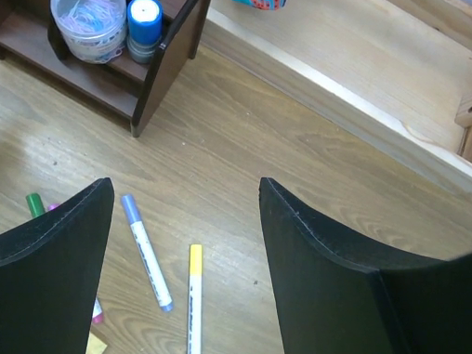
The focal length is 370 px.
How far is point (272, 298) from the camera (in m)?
0.385
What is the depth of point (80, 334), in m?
0.109
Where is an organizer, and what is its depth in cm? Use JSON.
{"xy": [18, 27], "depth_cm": 37.7}
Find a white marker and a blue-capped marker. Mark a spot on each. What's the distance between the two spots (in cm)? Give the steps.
White marker: pixel (195, 259), depth ~ 37.8 cm
Blue-capped marker: pixel (148, 256), depth ~ 37.0 cm
Difference in the image plane ~ 4.8 cm
Depth difference = 37.8 - 37.0 = 0.8 cm
Straight-line distance = sqrt(difference in the image plane**2 + depth difference**2) = sqrt(4.8**2 + 0.8**2) = 4.9 cm
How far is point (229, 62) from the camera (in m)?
0.459
